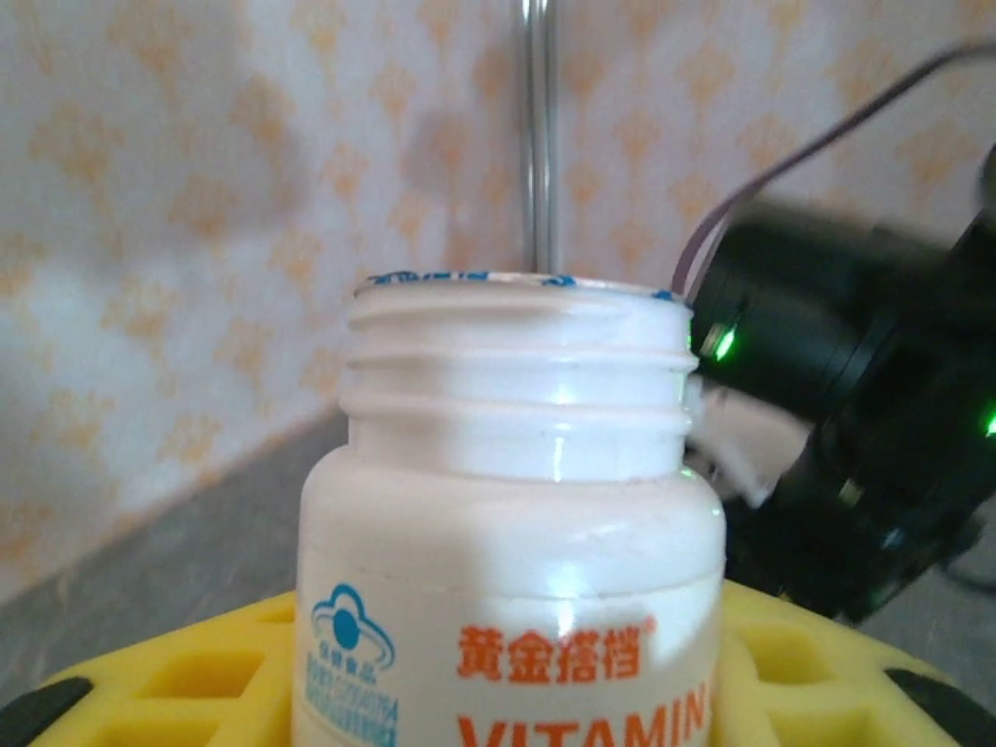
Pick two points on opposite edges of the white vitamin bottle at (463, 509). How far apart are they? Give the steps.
Physical size ~ 4.4 cm
Edges: (301, 509), (721, 509)
Apparent size = 721 - 301 = 420 px
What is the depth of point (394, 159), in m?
0.62
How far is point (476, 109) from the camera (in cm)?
68.4
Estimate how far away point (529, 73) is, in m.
0.71
